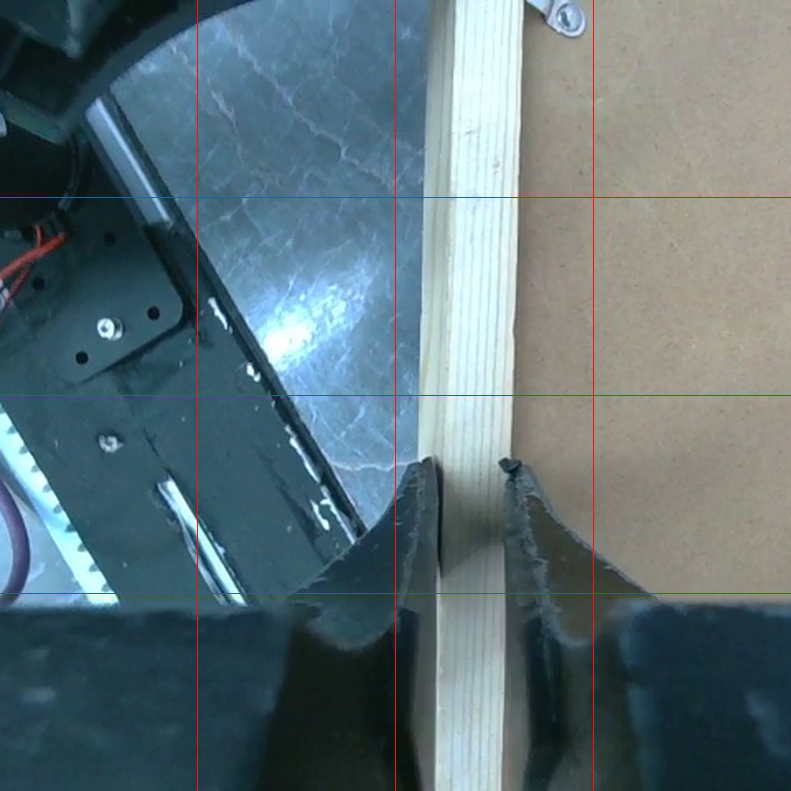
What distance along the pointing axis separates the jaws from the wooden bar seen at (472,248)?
About 42 mm along the axis.

